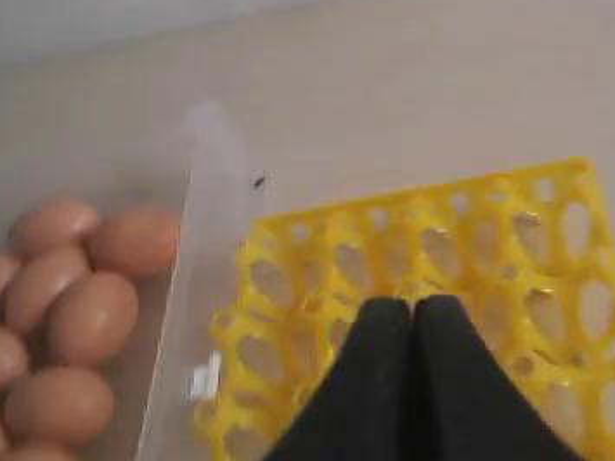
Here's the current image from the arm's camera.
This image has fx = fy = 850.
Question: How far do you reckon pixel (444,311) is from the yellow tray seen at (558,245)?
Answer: 31.9 cm

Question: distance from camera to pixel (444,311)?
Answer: 11.1 cm

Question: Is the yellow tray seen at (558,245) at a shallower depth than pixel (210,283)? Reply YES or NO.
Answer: YES

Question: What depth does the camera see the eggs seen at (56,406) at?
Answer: 44.5 cm

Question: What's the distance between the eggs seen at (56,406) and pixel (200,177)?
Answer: 14.8 cm

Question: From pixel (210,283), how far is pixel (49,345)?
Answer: 8.8 cm

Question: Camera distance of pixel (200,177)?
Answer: 52.0 cm

